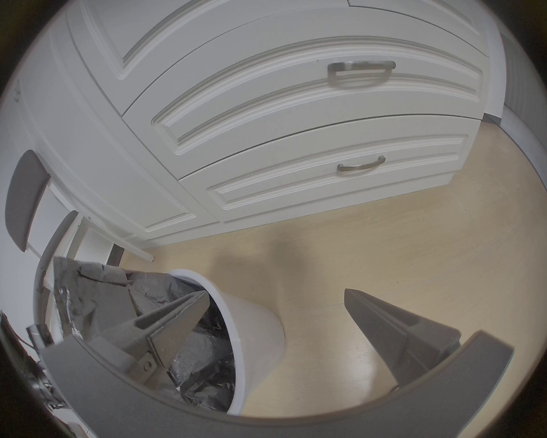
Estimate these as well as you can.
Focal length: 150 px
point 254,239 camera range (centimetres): 46.5
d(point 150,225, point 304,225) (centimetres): 55.8
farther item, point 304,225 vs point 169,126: point 304,225
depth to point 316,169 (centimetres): 29.0
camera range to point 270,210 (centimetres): 39.8
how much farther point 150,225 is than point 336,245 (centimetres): 9.2
